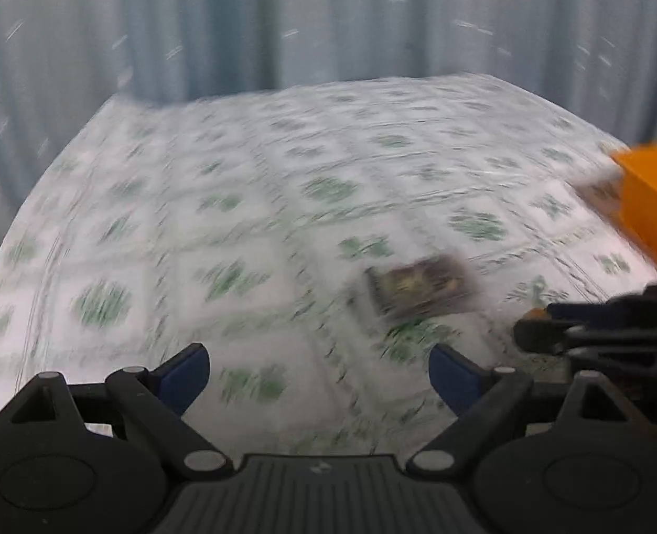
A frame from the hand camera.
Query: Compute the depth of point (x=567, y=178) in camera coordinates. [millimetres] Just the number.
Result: 376
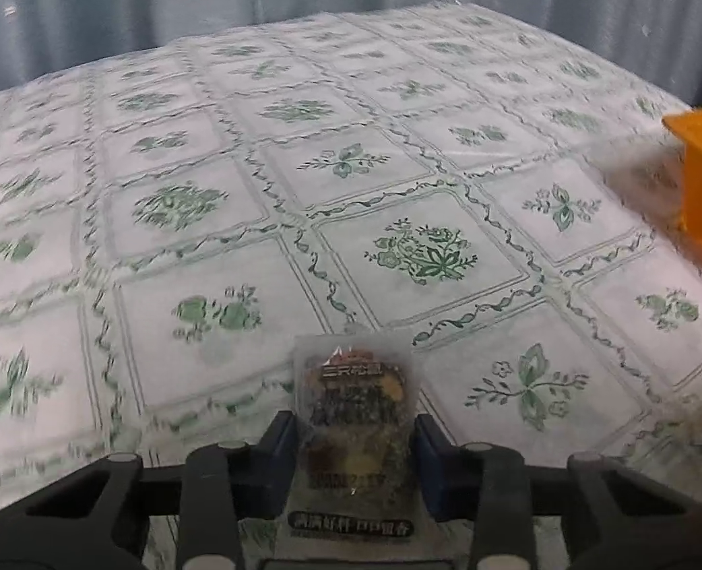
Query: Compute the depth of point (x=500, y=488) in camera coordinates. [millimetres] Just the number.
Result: 81
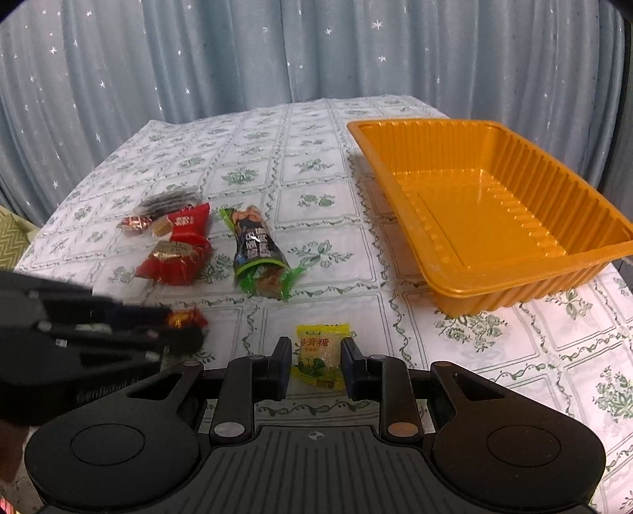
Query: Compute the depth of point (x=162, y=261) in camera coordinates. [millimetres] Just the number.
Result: 222
